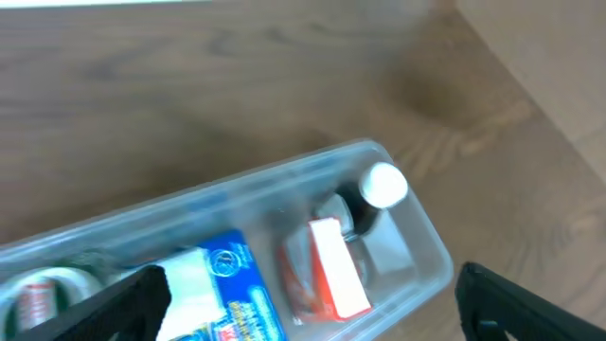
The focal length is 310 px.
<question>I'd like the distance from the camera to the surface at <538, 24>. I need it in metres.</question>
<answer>0.564</answer>
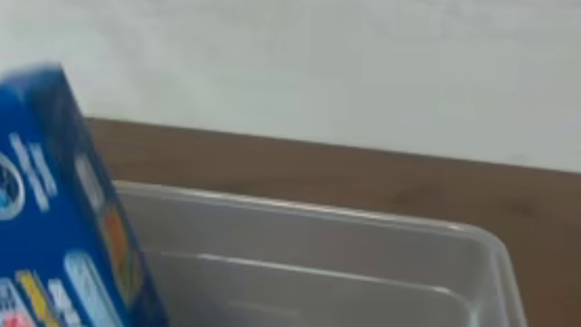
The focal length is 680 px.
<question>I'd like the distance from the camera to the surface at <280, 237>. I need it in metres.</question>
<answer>0.312</answer>
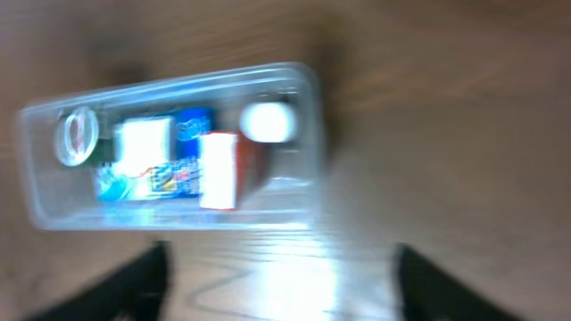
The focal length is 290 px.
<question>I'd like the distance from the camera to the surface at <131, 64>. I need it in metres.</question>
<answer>0.374</answer>
